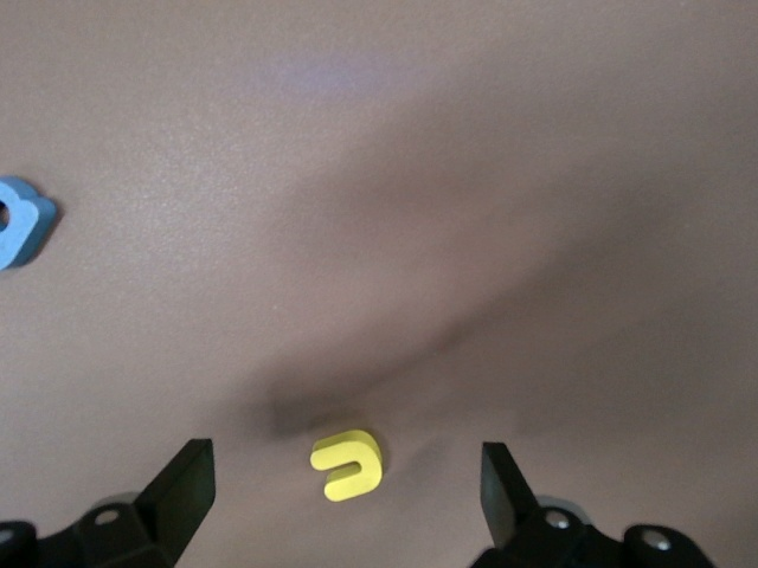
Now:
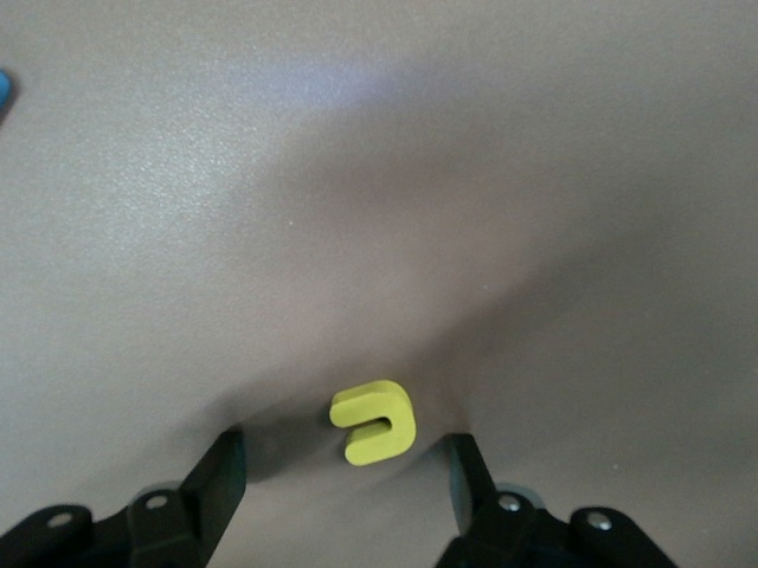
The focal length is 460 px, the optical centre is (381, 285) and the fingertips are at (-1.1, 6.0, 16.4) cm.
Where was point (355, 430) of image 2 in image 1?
[332, 471]
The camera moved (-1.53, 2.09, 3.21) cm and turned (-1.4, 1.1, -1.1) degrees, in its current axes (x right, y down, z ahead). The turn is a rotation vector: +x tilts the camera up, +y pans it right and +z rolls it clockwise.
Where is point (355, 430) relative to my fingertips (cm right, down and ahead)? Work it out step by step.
Same point in image 1: (332, 471)
Lens distortion: small
With the camera's turn undone = (332, 471) rotated by (1.4, -1.1, 1.1) degrees = (320, 457)
Parallax in x = 320 - 355 = -35 px
Pixels from centre = 320 - 381 = -61 px
Depth = (focal length * move right - pixels from centre * move ahead) / parallax = (460 * (-1.53) - (-61) * 3.21) / (-35) = (-703.8 - (-195.81)) / (-35) = -507.99 / (-35) = 14.5 cm
Right of the camera = (x - centre x) * depth / focal length = (355 - 381) * 14.5 / 460 = -0.8 cm
Down from the camera = (y - centre y) * depth / focal length = (430 - 285) * 14.5 / 460 = 4.6 cm
Offset = (right, down, depth) - fingertips = (-0.8, 4.6, 14.5) - (-1.1, 6.0, 16.4) = (0.3, -1.4, -1.9) cm
Between the fingers? maybe
